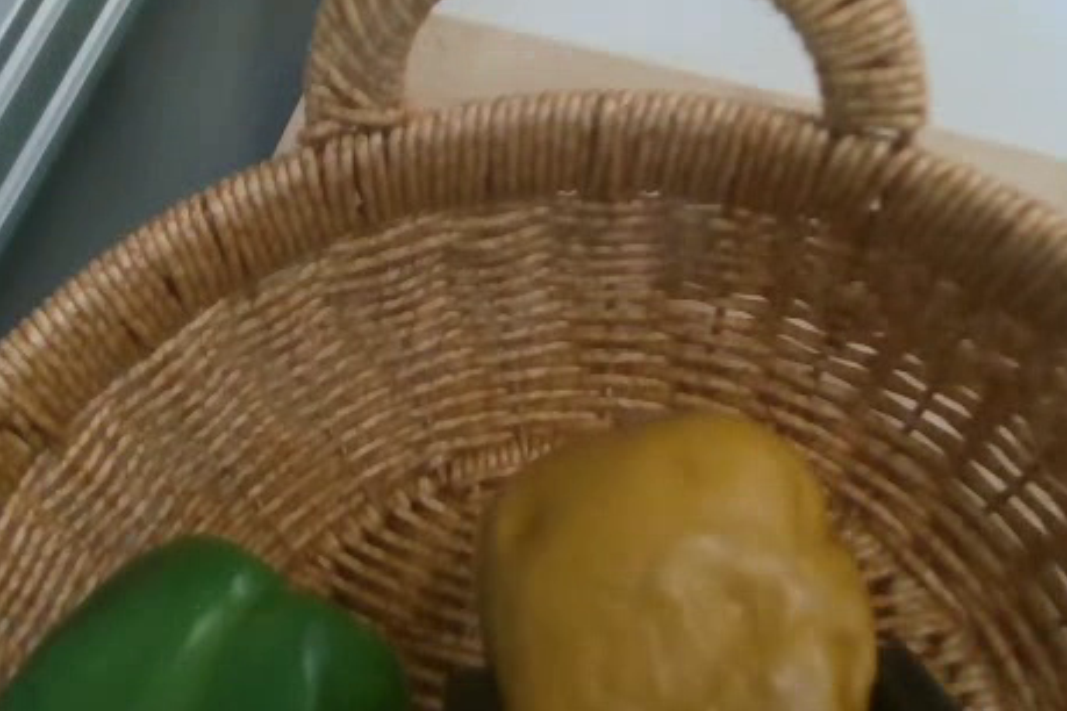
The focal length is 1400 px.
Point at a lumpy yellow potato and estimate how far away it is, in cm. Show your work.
Location: (679, 637)
Edge pixels: (502, 701), (875, 672)
Size in the image = √((875 - 502)² + (701 - 672)²) = 374 px
Real size ≈ 4.4 cm
Distance = focal length · real size / size in the image = 1400 · 4.4 / 374 = 16.5 cm
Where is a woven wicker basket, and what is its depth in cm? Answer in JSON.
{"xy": [656, 240], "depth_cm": 27.4}
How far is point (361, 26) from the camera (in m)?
0.243
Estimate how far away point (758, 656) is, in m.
0.162
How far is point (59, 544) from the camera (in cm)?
27.5
